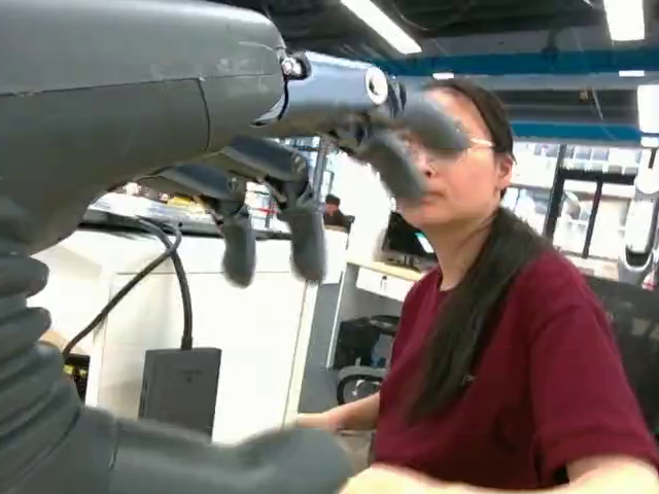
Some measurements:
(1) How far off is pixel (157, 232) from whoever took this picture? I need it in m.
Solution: 0.338 m.
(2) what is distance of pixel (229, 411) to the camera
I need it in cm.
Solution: 39.3 cm.
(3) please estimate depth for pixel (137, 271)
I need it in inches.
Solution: 12.1 in.
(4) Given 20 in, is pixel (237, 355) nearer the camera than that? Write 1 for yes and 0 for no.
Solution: 1
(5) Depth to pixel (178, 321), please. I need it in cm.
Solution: 34.0 cm.
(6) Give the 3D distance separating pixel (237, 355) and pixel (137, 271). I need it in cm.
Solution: 12.4 cm.
